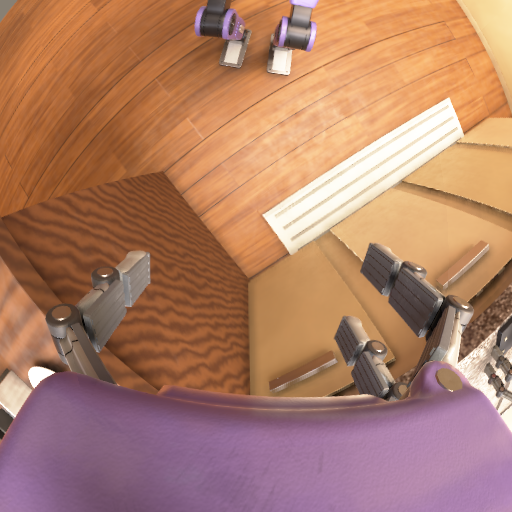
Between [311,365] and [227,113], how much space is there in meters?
0.976

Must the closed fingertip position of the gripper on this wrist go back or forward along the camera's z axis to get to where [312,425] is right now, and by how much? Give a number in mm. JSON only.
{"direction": "back", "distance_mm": 119}

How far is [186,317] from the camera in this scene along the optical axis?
562 millimetres

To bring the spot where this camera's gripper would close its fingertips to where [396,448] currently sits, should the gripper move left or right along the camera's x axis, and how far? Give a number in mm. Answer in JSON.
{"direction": "right", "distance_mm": 20}

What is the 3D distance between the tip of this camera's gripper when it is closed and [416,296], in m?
0.090

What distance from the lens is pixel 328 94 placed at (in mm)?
885

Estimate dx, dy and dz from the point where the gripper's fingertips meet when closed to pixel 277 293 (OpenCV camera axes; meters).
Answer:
(0.083, 0.127, 0.778)

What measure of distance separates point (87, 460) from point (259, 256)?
1.155 metres

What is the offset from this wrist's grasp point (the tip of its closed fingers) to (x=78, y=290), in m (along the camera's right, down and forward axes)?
(-0.286, 0.040, 0.175)

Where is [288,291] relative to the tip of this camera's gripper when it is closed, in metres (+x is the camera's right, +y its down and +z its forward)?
(0.120, 0.114, 0.742)

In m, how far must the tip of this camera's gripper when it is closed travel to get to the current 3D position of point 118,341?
0.323

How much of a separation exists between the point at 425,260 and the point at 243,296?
2.271 feet

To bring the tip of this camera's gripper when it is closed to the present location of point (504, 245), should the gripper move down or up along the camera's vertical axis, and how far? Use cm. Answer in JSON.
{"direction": "up", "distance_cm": 4.2}

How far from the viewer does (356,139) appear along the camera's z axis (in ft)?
3.166

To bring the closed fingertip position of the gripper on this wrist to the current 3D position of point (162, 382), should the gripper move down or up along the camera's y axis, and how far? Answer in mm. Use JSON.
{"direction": "down", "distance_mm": 206}

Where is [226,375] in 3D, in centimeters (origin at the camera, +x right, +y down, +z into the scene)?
(-7.3, 29.4, 55.2)

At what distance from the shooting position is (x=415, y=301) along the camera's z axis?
0.298 feet

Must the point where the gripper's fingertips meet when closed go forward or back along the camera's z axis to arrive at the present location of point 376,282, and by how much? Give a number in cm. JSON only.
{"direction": "back", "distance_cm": 2.2}

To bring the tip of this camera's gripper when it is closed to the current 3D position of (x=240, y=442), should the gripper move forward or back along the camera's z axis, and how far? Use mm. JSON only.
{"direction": "back", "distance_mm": 123}

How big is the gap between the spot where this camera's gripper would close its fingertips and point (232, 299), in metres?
0.750
